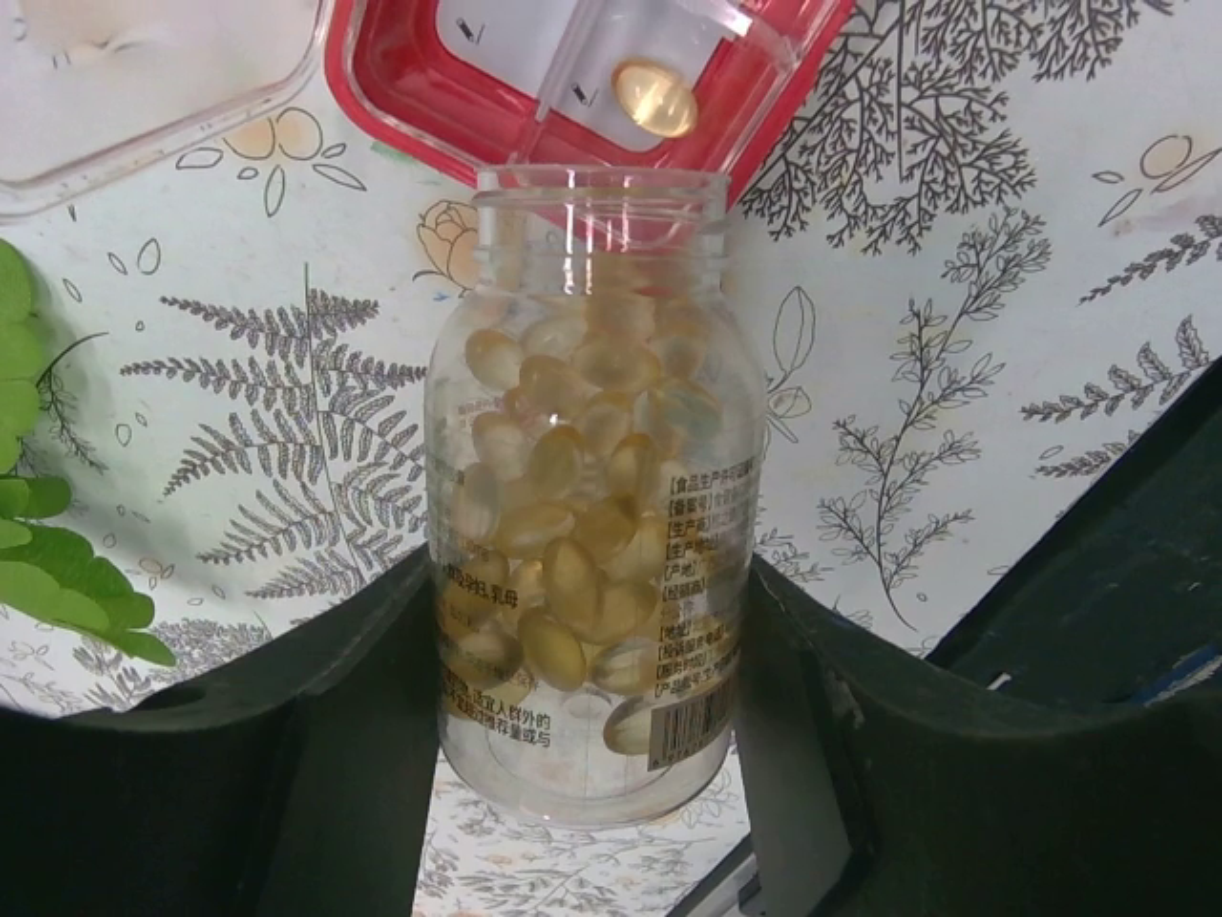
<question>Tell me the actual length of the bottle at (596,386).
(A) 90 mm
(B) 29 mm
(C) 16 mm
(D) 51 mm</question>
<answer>A</answer>
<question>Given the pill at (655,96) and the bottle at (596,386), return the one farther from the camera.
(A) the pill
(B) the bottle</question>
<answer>A</answer>
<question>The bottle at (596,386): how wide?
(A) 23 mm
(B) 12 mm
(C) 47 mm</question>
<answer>C</answer>
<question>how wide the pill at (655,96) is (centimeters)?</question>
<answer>1.0 cm.</answer>
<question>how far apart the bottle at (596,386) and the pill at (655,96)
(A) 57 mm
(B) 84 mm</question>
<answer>A</answer>
